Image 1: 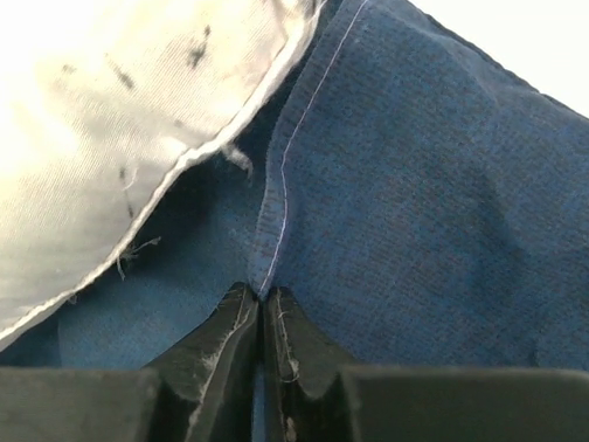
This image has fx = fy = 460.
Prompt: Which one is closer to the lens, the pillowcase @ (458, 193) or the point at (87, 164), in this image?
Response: The point at (87, 164).

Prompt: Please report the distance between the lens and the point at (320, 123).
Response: About 15.0 centimeters.

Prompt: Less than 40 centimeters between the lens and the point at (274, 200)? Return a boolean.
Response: True

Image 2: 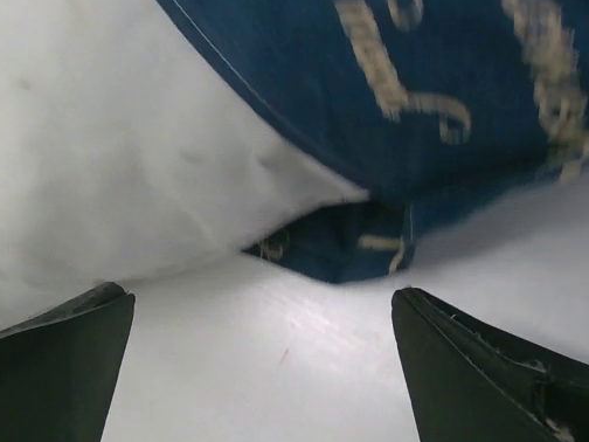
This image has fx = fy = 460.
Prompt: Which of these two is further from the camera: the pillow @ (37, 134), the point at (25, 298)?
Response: The point at (25, 298).

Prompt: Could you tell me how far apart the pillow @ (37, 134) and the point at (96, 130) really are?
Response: About 2.8 centimeters.

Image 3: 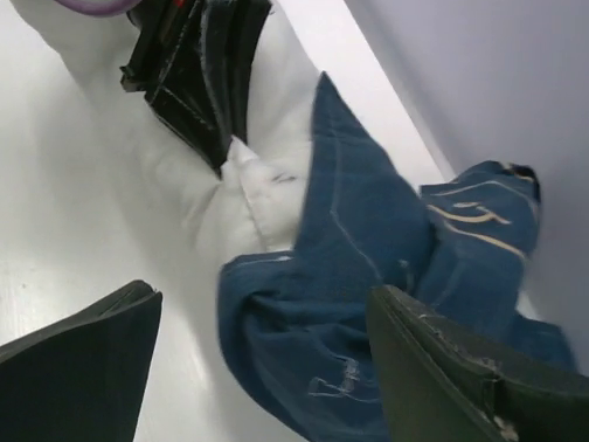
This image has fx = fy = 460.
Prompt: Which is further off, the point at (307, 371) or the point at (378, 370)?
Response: The point at (307, 371).

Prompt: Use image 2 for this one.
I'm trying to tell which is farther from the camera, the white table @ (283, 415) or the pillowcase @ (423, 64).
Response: The white table.

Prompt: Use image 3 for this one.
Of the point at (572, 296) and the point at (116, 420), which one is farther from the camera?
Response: The point at (572, 296).

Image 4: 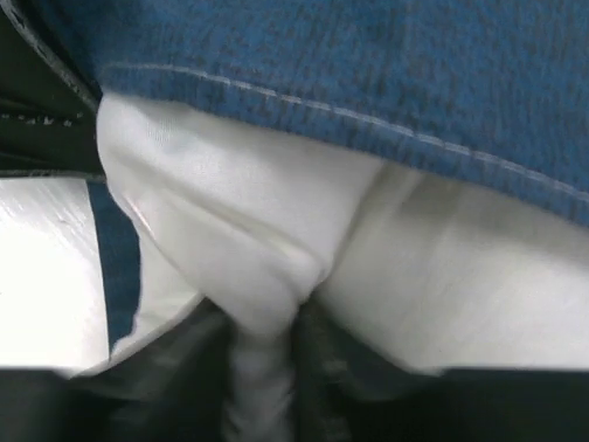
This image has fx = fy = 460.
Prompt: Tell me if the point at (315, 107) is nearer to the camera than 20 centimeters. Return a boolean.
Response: True

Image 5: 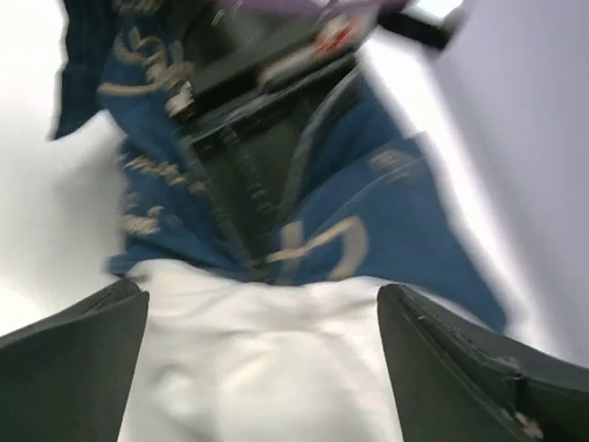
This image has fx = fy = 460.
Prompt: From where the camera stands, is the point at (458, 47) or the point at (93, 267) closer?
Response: The point at (93, 267).

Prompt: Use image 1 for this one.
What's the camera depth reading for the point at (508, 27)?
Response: About 15.9 centimeters.

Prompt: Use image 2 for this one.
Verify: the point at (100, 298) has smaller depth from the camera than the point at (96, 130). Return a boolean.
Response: True

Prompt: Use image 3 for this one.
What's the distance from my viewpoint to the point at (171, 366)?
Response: About 47.9 centimeters.

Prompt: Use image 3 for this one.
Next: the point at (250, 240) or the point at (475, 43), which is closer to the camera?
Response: The point at (250, 240).

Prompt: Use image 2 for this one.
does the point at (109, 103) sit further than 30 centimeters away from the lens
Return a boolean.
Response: False

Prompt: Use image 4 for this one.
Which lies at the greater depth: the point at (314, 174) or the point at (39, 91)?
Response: The point at (39, 91).

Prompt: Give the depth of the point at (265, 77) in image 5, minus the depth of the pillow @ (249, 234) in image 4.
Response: 10.7 centimeters.

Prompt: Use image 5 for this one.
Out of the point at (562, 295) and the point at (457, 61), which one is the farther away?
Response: The point at (457, 61).

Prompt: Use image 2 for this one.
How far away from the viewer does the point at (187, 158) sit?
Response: About 18.8 centimeters.

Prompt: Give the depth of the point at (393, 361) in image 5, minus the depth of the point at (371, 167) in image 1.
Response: -2.0 centimeters.

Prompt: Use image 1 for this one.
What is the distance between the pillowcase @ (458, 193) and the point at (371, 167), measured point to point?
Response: About 2.8 centimeters.

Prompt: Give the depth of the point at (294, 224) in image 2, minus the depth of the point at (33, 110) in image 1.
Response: 17.6 centimeters.

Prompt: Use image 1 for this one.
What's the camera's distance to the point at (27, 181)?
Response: About 12.1 centimeters.

